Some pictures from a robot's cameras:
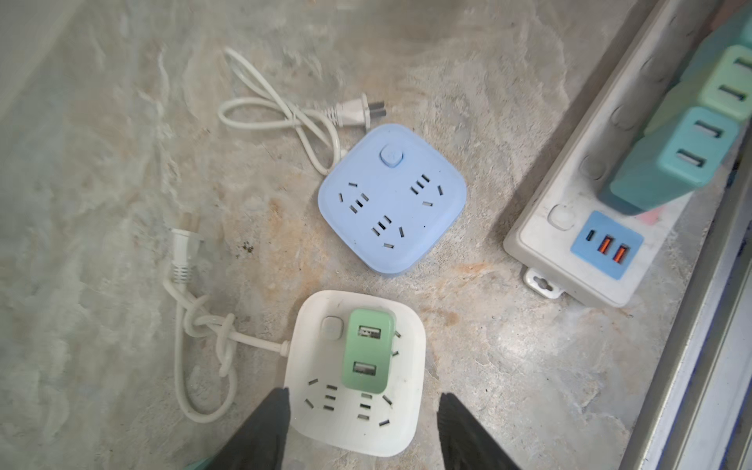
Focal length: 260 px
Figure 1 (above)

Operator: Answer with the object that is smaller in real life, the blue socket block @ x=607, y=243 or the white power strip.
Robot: The blue socket block
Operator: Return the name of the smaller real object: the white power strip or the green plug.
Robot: The green plug
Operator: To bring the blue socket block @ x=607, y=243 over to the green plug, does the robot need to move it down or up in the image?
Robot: Down
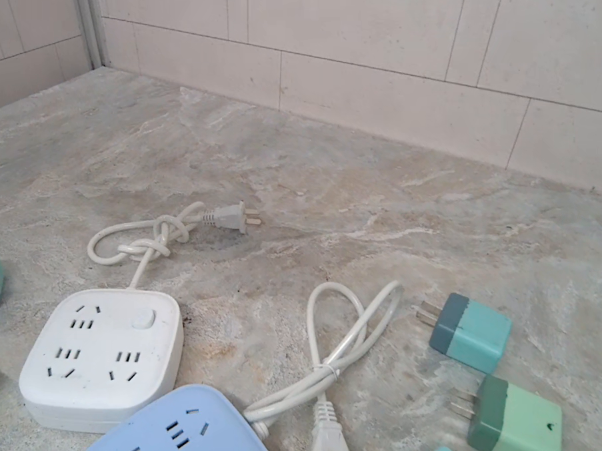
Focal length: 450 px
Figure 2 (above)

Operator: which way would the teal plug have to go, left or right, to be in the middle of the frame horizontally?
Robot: Left
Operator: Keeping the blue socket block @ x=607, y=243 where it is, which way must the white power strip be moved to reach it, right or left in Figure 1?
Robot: Right
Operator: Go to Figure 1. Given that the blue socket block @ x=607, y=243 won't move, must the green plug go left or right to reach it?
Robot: Right
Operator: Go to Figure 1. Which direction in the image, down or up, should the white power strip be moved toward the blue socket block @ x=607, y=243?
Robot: Up
